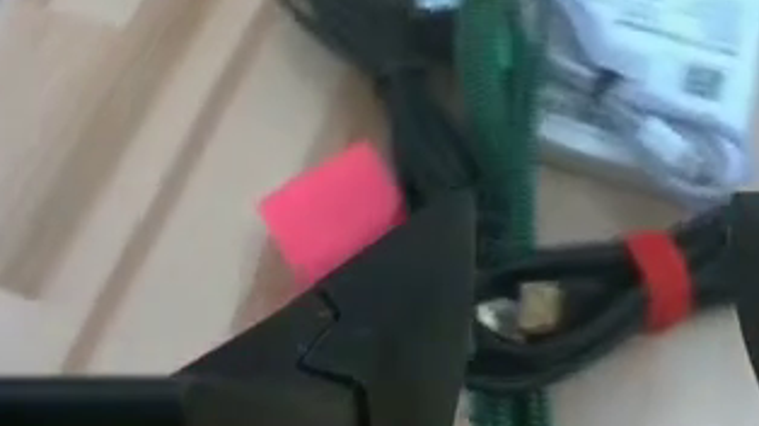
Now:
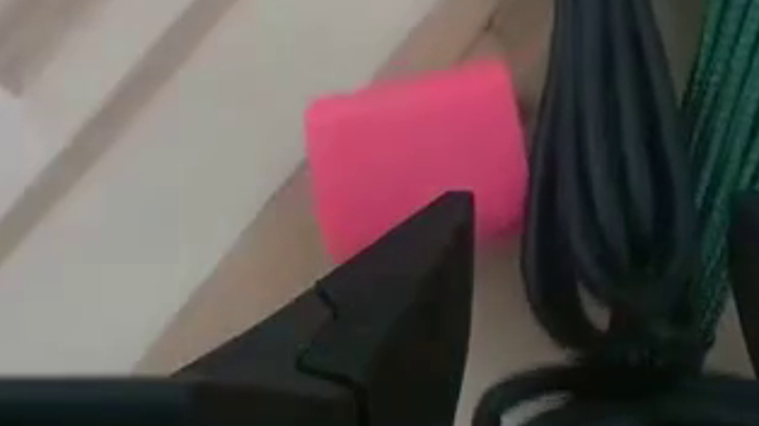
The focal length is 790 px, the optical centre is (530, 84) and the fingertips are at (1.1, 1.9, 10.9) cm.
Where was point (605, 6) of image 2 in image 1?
[408, 93]
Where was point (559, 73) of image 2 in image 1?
[398, 134]
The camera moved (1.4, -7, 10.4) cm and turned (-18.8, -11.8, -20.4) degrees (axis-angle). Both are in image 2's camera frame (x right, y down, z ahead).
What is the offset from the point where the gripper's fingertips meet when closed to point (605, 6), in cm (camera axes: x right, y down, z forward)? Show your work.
Match in image 1: (408, 93)
Lens distortion: small
With the camera's turn undone = (408, 93) rotated by (18.8, 11.8, 20.4) degrees = (620, -186)
Disparity in y = -186 - 6 = -192 px
Pixels from centre = -186 - 84 = -270 px
Depth = (focal length * move down - pixels from centre * move ahead) / disparity = (790 * (-7) - (-270) * 10.4) / (-192) = (-5530 - (-2808)) / (-192) = -2722 / (-192) = 14.2 cm
Right of the camera = (x - centre x) * depth / focal length = (605 - 530) * 14.2 / 790 = 1.3 cm
Down from the camera = (y - centre y) * depth / focal length = (6 - 84) * 14.2 / 790 = -1.4 cm
From the fingertips = (right, down, depth) - fingertips = (1.3, -1.4, 14.2) - (1.1, 1.9, 10.9) = (0.2, -3.3, 3.3) cm
Between the fingers? no
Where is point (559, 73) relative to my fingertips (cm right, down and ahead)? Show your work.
Match in image 1: (398, 134)
Lens distortion: small
With the camera's turn undone = (398, 134) rotated by (18.8, 11.8, 20.4) degrees = (596, -146)
Disparity in y = -146 - 73 = -219 px
Pixels from centre = -146 - 84 = -230 px
Depth = (focal length * move down - pixels from centre * move ahead) / disparity = (790 * (-7) - (-230) * 10.4) / (-219) = (-5530 - (-2392)) / (-219) = -3138 / (-219) = 14.3 cm
Right of the camera = (x - centre x) * depth / focal length = (559 - 530) * 14.3 / 790 = 0.5 cm
Down from the camera = (y - centre y) * depth / focal length = (73 - 84) * 14.3 / 790 = -0.2 cm
From the fingertips = (right, down, depth) - fingertips = (0.5, -0.2, 14.3) - (1.1, 1.9, 10.9) = (-0.6, -2.1, 3.4) cm
Between the fingers? no
